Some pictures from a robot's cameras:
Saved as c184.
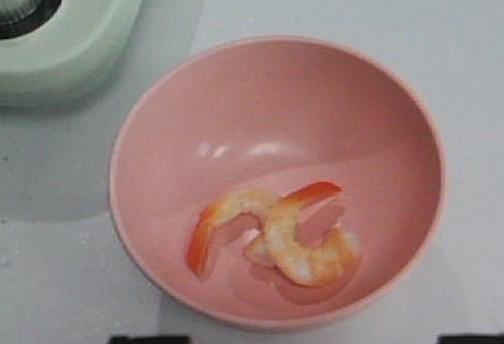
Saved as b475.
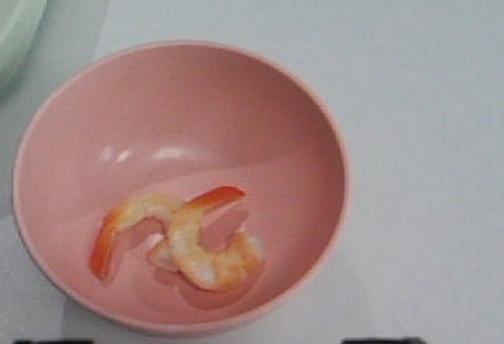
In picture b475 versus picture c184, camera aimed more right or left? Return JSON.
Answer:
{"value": "right"}
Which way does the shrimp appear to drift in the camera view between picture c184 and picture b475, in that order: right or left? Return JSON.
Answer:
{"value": "left"}
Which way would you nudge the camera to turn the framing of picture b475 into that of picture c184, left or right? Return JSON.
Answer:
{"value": "left"}
